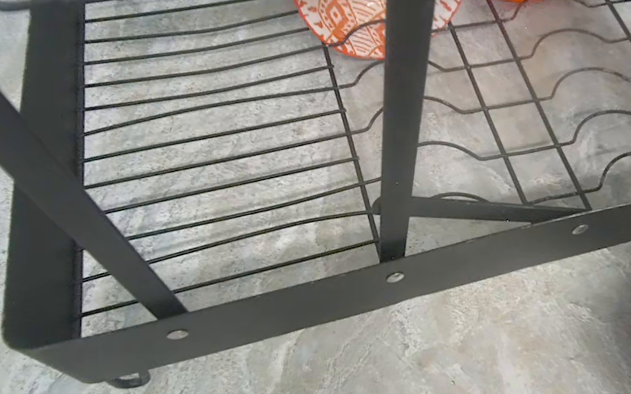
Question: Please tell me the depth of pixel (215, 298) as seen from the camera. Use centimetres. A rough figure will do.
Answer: 30 centimetres

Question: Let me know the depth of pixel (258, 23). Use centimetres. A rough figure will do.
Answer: 40 centimetres

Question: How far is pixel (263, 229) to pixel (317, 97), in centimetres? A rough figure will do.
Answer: 10 centimetres

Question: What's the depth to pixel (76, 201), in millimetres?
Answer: 157 millimetres

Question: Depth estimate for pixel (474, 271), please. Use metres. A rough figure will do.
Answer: 0.25 metres

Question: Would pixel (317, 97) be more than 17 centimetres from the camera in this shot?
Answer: yes

